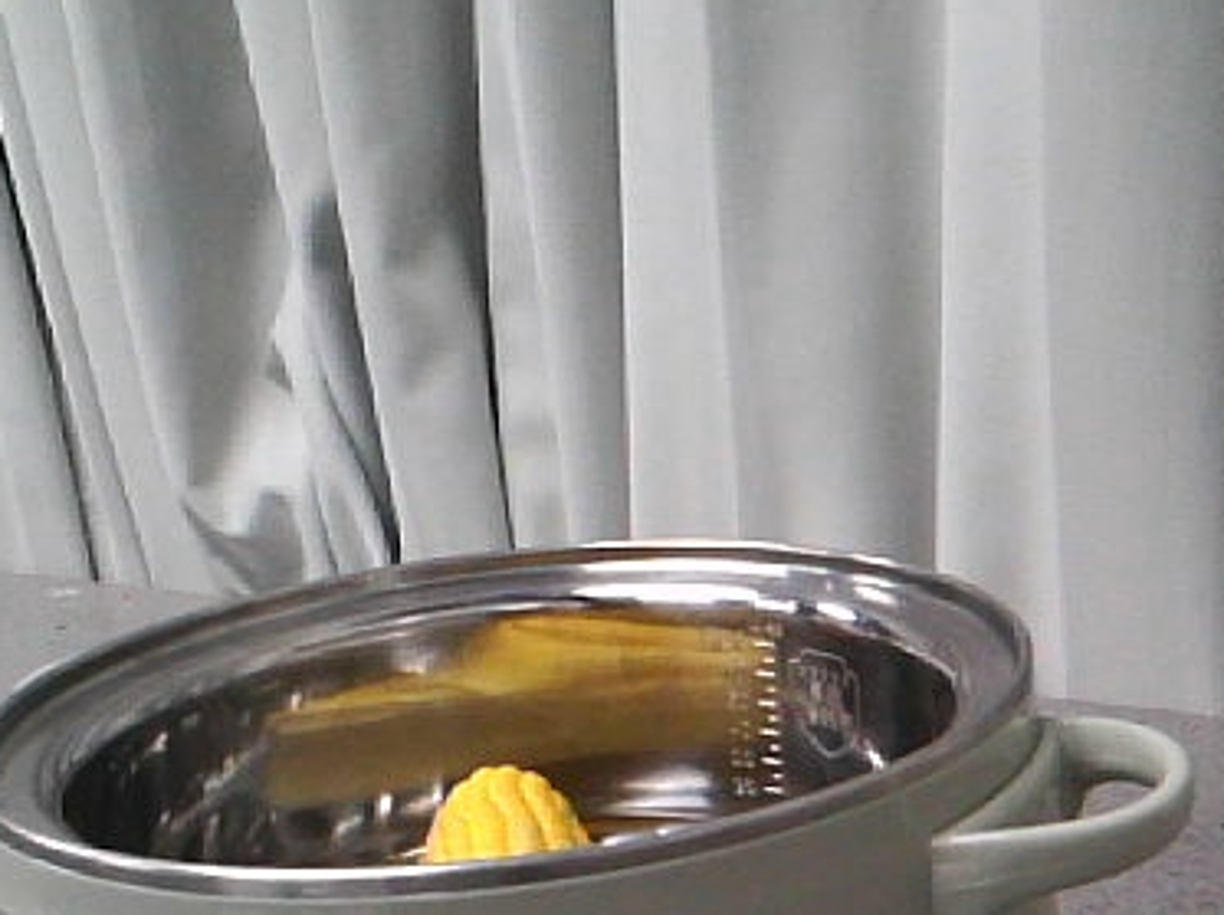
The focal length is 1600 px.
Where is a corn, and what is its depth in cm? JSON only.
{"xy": [497, 814], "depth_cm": 40.6}
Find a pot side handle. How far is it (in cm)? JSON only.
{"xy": [992, 867], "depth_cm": 29.2}
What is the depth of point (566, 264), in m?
0.833
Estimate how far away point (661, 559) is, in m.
0.486
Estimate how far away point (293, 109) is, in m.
0.912
